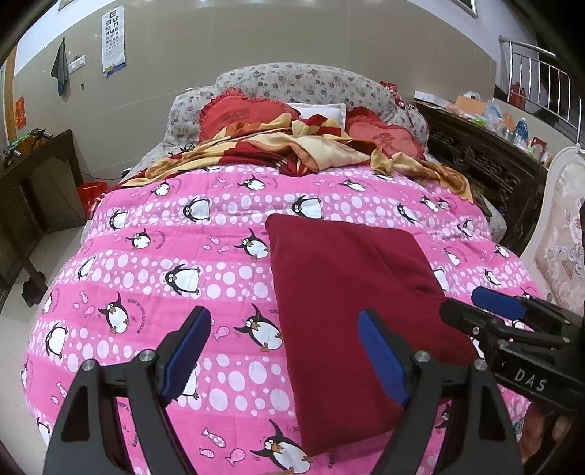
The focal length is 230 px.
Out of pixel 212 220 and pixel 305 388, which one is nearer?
pixel 305 388

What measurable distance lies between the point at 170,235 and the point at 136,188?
0.190 metres

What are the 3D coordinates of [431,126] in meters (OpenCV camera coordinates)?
(0.950, -0.785, 1.030)

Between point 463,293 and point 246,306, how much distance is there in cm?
35.6

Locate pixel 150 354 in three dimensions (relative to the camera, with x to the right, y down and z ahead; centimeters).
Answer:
(-5.0, 4.0, 6.8)

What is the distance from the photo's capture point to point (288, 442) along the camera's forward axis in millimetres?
153

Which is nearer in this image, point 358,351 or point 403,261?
point 358,351

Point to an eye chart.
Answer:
(113, 44)

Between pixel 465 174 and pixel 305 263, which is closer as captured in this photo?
pixel 305 263

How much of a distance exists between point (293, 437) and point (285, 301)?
0.139 meters

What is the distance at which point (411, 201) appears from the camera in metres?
0.414

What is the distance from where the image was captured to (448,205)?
523mm

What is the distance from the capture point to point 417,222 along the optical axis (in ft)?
1.179

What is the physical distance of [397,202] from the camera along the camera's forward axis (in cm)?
37.9

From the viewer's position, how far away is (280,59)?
885mm

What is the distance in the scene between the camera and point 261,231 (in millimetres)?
357

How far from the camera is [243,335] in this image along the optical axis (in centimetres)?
23.8

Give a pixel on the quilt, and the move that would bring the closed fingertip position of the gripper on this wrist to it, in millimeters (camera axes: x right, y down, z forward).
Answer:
(153, 263), offset (-190, -15, 160)

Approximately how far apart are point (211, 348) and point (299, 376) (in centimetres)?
11.0
